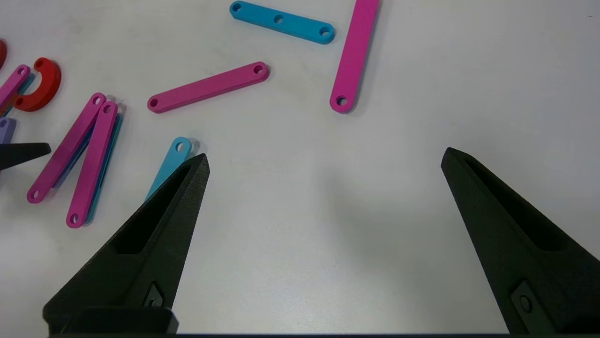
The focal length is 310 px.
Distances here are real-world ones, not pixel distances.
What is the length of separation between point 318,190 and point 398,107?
9.5cm

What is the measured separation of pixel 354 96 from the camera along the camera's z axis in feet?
0.822

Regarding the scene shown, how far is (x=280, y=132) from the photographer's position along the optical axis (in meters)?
0.271

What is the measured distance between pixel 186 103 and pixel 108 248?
0.249 meters

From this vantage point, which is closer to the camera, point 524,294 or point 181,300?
point 524,294

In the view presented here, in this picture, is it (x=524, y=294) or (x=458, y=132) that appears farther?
(x=458, y=132)

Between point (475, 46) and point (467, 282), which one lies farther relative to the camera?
point (475, 46)

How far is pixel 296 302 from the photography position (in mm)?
230

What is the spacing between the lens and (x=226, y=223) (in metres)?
0.260

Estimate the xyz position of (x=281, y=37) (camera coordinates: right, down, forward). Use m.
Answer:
(-0.020, -0.132, 0.297)

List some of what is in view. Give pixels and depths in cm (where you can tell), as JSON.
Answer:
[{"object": "smooth worktop", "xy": [375, 211], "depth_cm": 23.4}, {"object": "blue strip", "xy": [171, 162]}]

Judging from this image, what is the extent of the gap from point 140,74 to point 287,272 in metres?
0.261

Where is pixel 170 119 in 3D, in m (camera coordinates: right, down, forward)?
(-0.131, -0.054, 0.303)

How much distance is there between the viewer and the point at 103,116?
0.307 metres

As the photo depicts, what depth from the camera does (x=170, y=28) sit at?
335mm

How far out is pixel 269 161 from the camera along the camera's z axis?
0.266 metres

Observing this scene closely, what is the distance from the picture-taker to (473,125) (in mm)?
235

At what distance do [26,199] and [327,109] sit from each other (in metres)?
0.330
